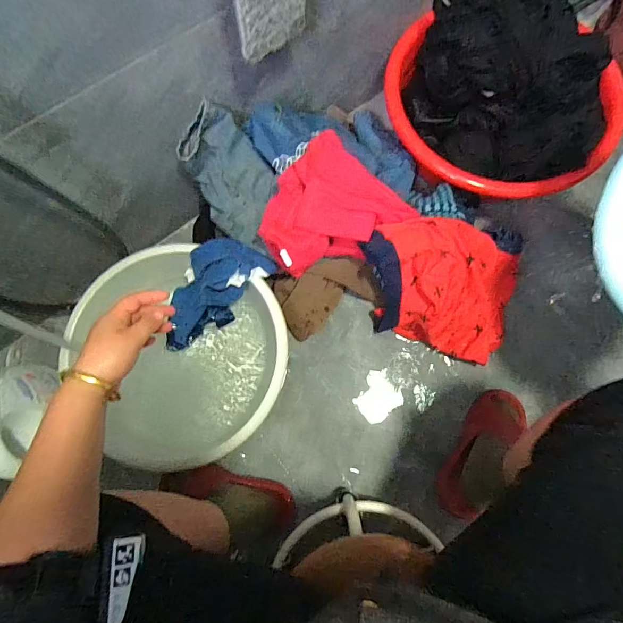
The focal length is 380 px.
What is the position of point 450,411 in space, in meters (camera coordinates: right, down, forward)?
(0.292, 0.210, 0.788)

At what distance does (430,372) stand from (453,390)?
6.2 centimetres

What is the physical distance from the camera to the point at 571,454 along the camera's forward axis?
1.336 ft

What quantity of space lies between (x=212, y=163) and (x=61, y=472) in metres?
0.55

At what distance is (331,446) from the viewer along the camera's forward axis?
0.76 m

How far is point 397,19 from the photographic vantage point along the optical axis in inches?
31.04

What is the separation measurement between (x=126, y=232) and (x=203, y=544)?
0.57 meters

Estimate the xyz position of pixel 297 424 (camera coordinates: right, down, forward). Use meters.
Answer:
(-0.028, 0.232, 0.768)

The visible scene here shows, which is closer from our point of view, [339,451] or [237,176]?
[237,176]

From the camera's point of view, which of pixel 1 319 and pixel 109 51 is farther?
pixel 109 51

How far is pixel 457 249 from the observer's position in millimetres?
647

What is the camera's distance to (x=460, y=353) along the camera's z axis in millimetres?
757

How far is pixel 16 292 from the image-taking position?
68.3 cm

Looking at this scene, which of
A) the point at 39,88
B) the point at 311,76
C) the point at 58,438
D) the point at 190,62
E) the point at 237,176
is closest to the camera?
the point at 58,438

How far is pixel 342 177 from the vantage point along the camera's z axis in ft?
2.15

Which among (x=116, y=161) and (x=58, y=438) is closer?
(x=58, y=438)

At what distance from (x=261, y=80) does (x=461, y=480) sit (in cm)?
80.5

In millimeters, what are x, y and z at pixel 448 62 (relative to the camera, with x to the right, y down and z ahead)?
(261, -474, 714)

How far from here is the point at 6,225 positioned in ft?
1.95

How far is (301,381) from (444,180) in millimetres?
500

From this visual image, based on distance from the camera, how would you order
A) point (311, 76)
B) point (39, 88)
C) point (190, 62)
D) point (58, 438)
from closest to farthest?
1. point (58, 438)
2. point (39, 88)
3. point (190, 62)
4. point (311, 76)

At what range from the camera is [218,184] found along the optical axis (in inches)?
27.77

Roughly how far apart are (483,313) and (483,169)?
288mm
